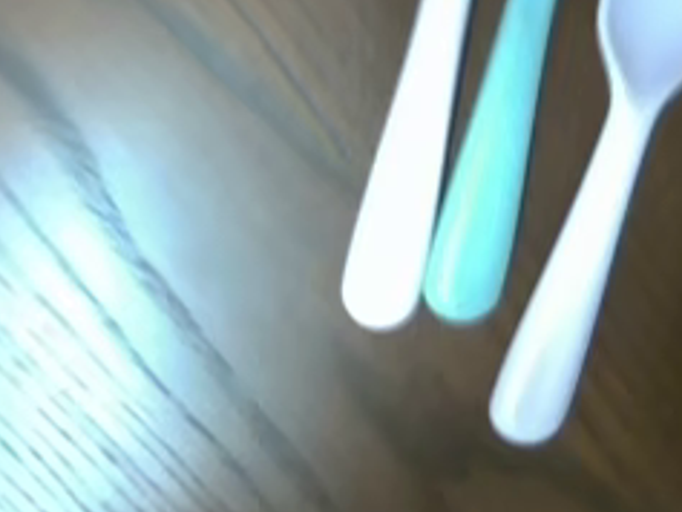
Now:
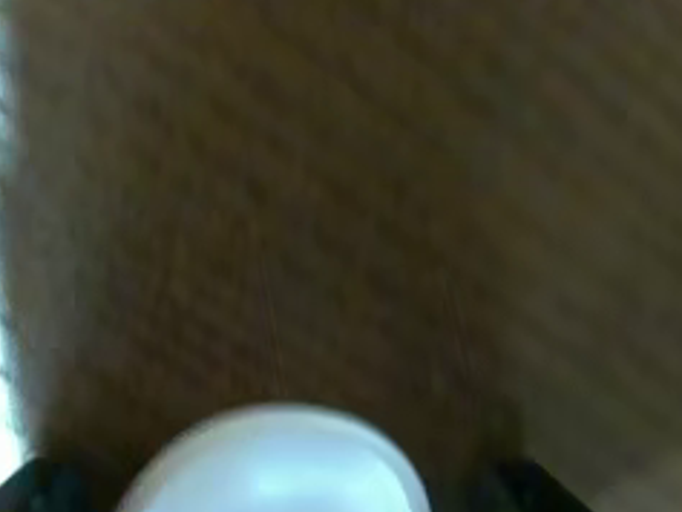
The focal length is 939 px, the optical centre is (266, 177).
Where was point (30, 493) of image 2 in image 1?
on the gripper
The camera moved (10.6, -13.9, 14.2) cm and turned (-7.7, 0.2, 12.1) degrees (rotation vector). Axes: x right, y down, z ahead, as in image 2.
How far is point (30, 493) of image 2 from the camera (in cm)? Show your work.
Same point in image 1: it moves with the camera, so can't triangulate
Estimated depth ~ 8.4 cm
